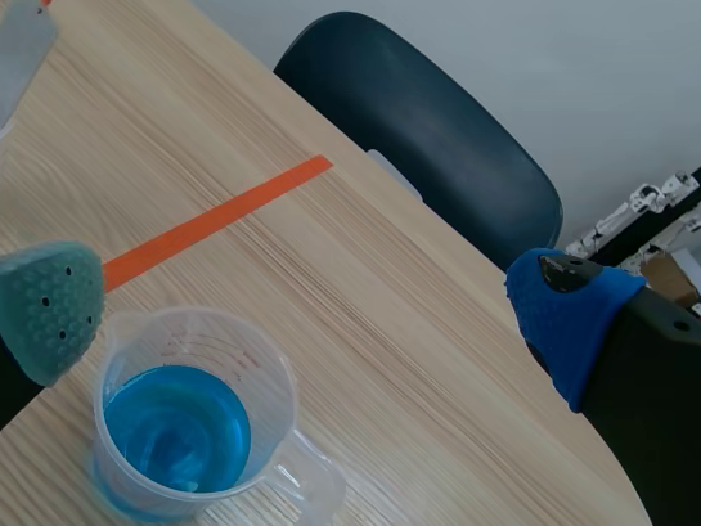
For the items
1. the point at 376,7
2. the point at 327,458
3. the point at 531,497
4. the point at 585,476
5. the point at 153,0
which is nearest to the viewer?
the point at 327,458

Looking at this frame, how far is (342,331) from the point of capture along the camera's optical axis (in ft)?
1.341

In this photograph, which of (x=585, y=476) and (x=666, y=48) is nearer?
(x=585, y=476)

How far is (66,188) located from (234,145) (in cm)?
16.3

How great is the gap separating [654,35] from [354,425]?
4.404 ft

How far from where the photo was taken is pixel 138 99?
0.461m

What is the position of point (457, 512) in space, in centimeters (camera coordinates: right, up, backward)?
(7.6, -17.7, -35.7)

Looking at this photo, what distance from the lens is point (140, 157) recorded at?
1.374ft

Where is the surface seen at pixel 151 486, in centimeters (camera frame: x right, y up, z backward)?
(-7.8, -8.8, -19.9)

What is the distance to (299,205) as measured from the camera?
1.559ft

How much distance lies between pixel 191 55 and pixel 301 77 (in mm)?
174

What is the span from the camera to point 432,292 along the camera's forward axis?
0.490 m

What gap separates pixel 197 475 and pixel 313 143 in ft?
1.210

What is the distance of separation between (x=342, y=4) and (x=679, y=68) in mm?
903

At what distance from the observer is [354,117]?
668 millimetres

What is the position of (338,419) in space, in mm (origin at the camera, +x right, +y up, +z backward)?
(-8, -111, -357)

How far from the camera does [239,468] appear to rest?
0.914 feet

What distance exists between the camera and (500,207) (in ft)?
2.012

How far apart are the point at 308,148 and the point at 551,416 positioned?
35.8 centimetres

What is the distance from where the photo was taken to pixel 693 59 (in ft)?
4.191

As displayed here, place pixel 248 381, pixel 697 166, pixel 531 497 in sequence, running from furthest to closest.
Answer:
pixel 697 166 → pixel 531 497 → pixel 248 381

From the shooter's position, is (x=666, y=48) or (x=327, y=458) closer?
(x=327, y=458)

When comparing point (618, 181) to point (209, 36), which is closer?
point (209, 36)
